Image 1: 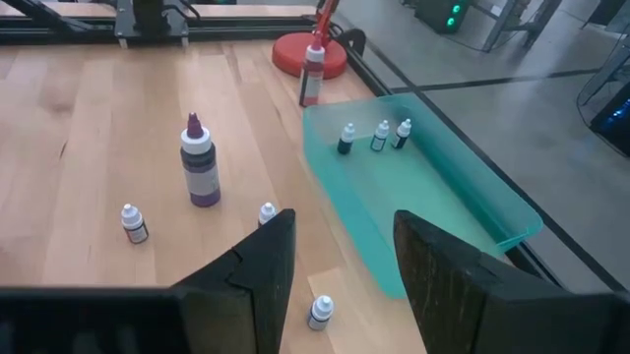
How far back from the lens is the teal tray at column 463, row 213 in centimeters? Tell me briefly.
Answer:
I'd estimate 41.8 cm.
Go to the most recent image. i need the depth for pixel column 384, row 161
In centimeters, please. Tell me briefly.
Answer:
Its depth is about 46.9 cm.
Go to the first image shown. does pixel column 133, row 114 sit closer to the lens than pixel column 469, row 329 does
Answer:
nope
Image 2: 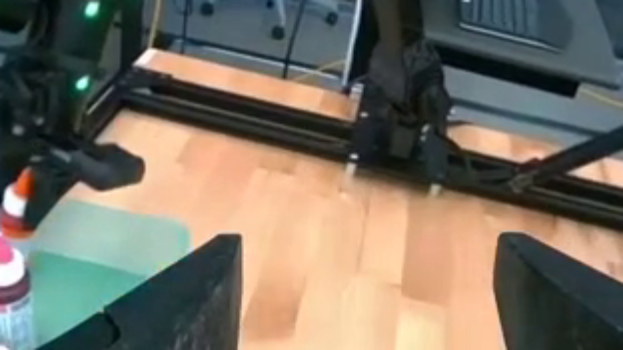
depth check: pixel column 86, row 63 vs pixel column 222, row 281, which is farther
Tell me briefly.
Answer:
It's pixel column 86, row 63.
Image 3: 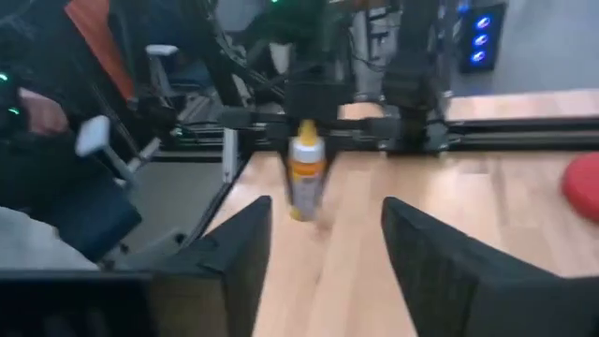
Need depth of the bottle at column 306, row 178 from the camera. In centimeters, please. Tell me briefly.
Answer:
31.1 cm from the camera.
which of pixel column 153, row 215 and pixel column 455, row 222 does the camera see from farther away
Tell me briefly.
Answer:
Pixel column 153, row 215, it's more distant.
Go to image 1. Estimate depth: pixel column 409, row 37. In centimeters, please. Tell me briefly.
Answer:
It's roughly 296.4 cm from the lens.
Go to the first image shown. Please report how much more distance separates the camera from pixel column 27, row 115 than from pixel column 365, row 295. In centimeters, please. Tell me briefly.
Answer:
Something like 10.8 cm.
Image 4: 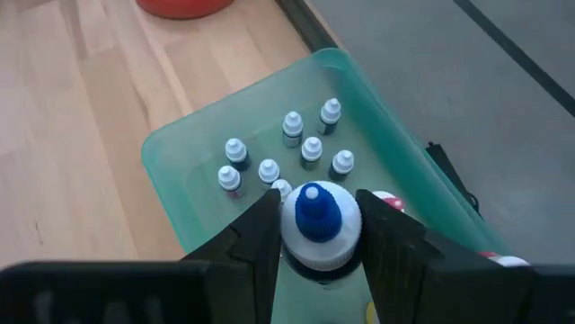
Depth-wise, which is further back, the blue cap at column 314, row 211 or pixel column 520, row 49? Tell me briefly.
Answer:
Pixel column 520, row 49 is further.
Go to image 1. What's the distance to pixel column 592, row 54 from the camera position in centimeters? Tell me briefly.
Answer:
324.6 cm from the camera.
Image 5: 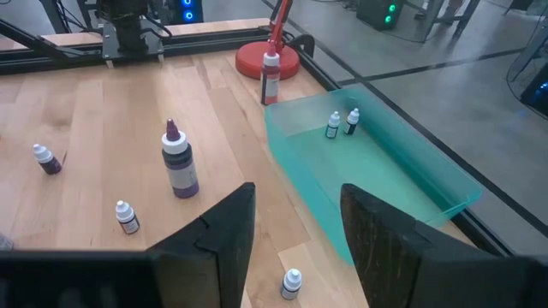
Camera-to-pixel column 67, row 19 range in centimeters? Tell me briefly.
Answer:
Looks like 186.3 cm.
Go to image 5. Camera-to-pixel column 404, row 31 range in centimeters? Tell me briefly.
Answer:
Looks like 312.4 cm.
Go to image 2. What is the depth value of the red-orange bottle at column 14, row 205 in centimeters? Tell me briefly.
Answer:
That's 49.6 cm.
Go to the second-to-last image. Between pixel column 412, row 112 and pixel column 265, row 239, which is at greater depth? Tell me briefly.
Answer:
Pixel column 412, row 112 is deeper.
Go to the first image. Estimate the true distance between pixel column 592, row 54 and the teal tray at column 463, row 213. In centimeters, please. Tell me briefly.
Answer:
Around 408.1 cm, point to point.
